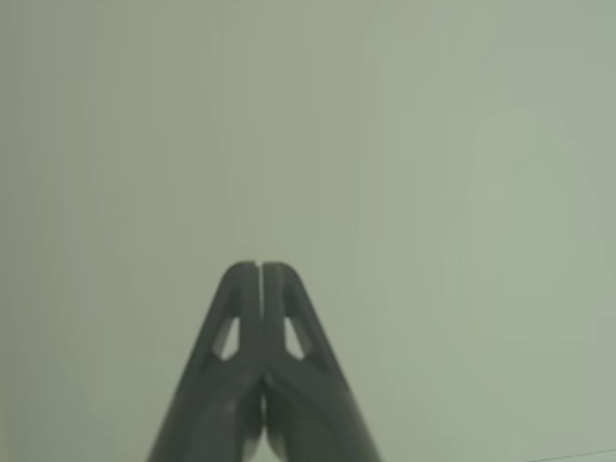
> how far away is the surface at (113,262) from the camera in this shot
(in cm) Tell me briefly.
From the lens, the surface at (113,262) is about 72.7 centimetres away.
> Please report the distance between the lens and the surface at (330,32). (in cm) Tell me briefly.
In camera coordinates, the surface at (330,32) has a depth of 71.1 centimetres.
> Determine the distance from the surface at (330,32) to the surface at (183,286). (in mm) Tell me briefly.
The Euclidean distance from the surface at (330,32) to the surface at (183,286) measures 356 millimetres.
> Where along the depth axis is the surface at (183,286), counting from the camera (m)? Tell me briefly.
Along the camera's viewing axis, the surface at (183,286) is 0.745 metres out.
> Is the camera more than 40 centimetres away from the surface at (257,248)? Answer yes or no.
Yes.
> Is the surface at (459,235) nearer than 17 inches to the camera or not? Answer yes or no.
No.
